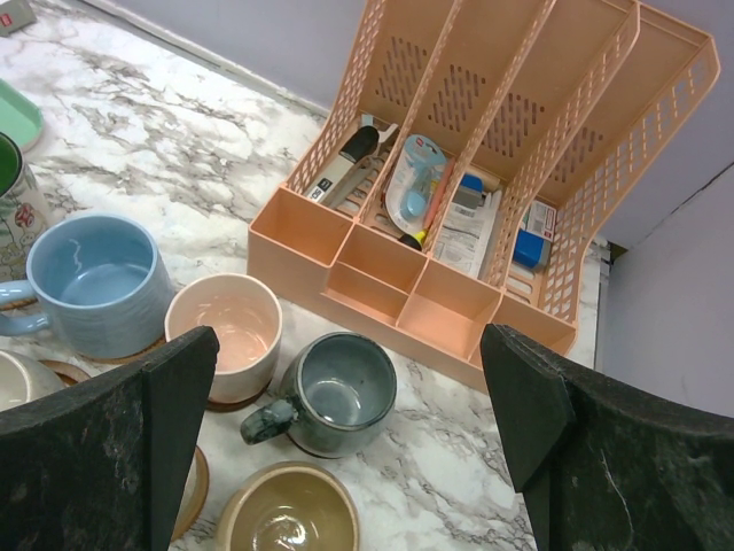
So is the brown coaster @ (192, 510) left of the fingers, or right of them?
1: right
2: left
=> 2
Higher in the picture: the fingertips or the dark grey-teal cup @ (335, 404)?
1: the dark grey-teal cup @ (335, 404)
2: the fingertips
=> 2
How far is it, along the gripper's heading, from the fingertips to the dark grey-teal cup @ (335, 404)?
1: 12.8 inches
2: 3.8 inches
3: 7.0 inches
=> 2
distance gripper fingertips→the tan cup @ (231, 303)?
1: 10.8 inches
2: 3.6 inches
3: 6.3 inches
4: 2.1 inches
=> 1
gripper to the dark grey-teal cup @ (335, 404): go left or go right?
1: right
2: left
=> 2
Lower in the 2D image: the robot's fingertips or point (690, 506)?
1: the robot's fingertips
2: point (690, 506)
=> 2
